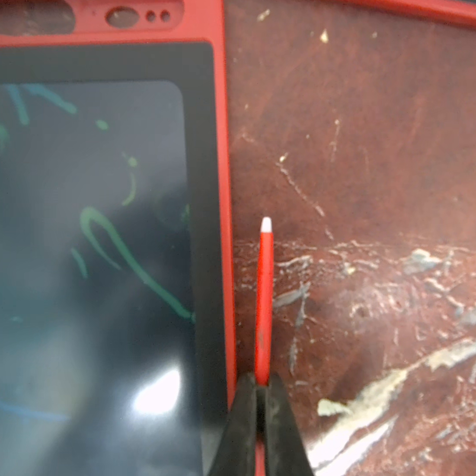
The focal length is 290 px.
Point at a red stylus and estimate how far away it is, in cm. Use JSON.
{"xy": [266, 237], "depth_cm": 8.6}
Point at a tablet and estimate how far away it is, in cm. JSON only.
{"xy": [42, 301], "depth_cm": 9.0}
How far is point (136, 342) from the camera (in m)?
0.091
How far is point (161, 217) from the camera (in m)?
0.086
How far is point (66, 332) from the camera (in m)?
0.091
